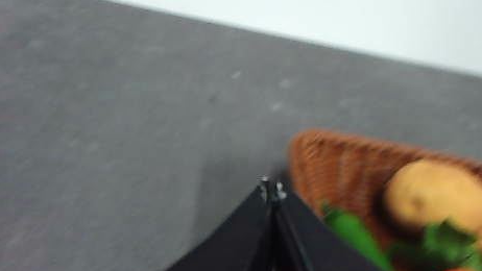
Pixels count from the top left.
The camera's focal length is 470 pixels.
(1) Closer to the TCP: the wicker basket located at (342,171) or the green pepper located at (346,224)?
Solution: the green pepper
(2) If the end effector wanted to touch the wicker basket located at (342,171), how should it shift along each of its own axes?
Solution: 2.3 inches to the right, 4.9 inches down and 9.6 inches forward
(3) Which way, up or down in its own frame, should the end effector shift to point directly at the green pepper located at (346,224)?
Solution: down
